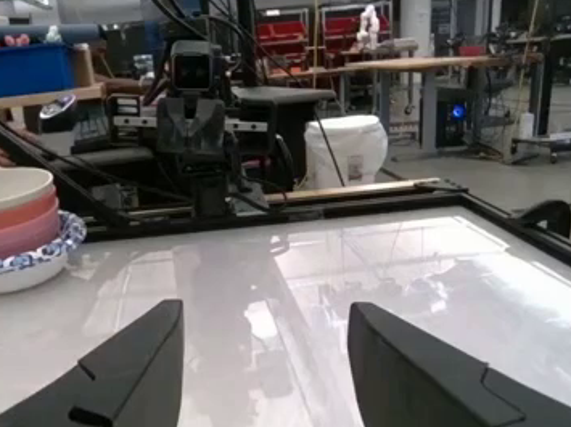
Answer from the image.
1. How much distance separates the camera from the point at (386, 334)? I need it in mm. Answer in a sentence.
The z-distance from the camera to the point at (386, 334) is 90 millimeters.
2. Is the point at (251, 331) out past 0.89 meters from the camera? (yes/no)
no
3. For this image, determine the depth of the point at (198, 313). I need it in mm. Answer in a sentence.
The point at (198, 313) appears at a camera distance of 551 millimeters.
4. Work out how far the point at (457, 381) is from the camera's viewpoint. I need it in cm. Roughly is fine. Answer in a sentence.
In this image, the depth of the point at (457, 381) is roughly 7 centimeters.
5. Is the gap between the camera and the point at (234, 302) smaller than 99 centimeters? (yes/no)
yes
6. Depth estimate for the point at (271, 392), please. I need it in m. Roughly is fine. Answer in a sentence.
The point at (271, 392) lies at roughly 0.42 meters from the camera.
